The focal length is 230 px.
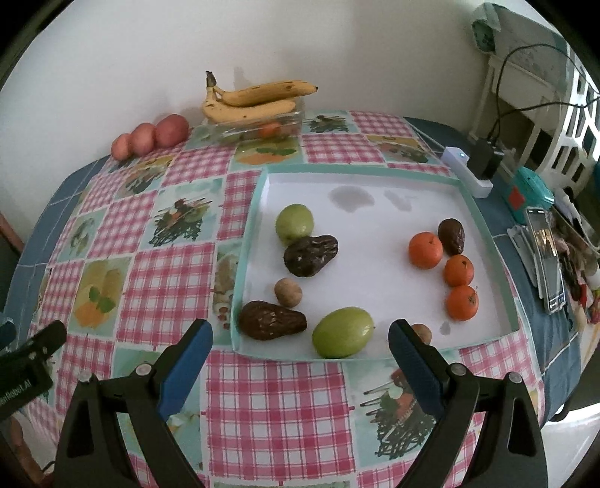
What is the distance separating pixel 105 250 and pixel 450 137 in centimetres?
76.6

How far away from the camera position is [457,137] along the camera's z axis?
43.9cm

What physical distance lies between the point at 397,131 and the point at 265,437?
559mm

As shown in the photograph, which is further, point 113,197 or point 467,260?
point 113,197

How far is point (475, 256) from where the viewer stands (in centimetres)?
23.7

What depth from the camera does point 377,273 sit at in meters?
0.232

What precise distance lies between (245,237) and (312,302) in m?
0.093

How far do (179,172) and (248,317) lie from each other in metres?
0.309

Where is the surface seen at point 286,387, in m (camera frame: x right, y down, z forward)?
(-0.011, 0.112, 0.177)

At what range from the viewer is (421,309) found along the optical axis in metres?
0.207

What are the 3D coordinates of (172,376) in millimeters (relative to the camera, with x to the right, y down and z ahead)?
(-45, 42, 65)

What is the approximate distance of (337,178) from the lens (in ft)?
0.991

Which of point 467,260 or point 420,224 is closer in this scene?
point 467,260

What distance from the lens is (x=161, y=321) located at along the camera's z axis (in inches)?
8.30

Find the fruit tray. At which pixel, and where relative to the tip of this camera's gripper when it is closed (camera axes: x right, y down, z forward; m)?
[247, 240], offset (-0.053, -0.054, 0.098)

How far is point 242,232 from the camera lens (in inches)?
10.64

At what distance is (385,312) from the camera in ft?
0.684

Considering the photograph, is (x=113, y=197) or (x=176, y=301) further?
(x=113, y=197)
